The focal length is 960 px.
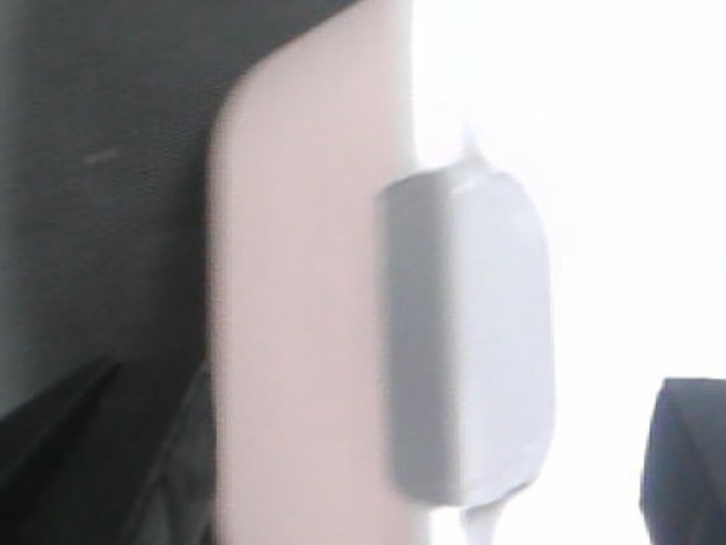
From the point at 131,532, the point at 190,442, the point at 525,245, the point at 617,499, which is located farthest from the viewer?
the point at 617,499

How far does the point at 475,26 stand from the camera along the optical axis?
0.18 meters

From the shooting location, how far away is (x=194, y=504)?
0.11 metres

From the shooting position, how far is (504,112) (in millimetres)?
185

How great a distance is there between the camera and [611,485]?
0.21m

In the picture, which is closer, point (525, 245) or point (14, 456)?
point (14, 456)

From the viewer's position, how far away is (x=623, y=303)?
0.21m

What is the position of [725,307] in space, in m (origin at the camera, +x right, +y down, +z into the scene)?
(0.088, 0.009, 0.231)

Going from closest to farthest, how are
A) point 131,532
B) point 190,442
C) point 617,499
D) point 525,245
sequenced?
point 131,532, point 190,442, point 525,245, point 617,499

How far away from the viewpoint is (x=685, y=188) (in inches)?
8.69

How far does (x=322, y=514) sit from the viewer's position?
22.5 centimetres

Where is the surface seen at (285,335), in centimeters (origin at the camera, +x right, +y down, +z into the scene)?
(-1.9, 1.5, 24.2)

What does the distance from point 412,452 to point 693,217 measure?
3.72 inches

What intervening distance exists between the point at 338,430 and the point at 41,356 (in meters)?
0.11

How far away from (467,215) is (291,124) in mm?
82

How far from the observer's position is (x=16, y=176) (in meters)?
0.28

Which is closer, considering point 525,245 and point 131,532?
point 131,532

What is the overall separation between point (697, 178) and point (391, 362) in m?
0.09

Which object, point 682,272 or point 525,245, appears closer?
point 525,245

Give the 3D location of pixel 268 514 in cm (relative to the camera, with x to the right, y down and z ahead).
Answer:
(-2.4, 6.2, 25.5)

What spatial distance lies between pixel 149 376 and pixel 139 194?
0.635 ft

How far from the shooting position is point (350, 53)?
0.21 metres
